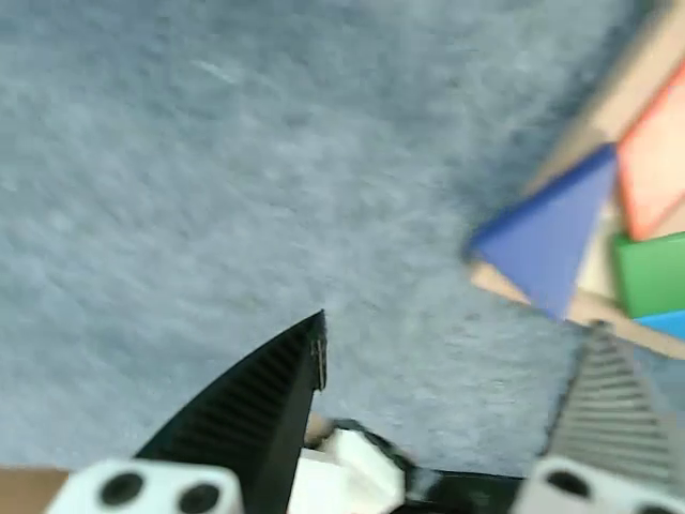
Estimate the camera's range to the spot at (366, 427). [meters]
The estimated depth of the spot at (366, 427) from the camera is 0.250 m.
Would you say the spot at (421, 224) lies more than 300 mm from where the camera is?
No
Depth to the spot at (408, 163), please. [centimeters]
The estimated depth of the spot at (408, 163) from the camera is 15.2 cm.
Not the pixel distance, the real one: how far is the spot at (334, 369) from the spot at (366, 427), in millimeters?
Between the spot at (334, 369) and the spot at (366, 427), the distance is 48 mm.
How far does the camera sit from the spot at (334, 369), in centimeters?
The distance from the camera to the spot at (334, 369) is 22.3 cm.
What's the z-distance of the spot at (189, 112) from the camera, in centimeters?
Relative to the camera, the spot at (189, 112) sits at a depth of 14.9 cm.
